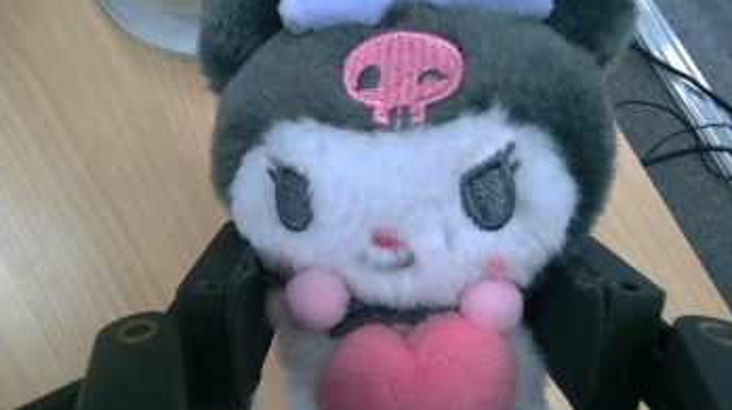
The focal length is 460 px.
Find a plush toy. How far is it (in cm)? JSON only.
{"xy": [413, 135], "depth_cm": 7.0}
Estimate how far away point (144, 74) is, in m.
0.329
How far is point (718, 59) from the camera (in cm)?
108.4
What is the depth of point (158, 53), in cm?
33.1
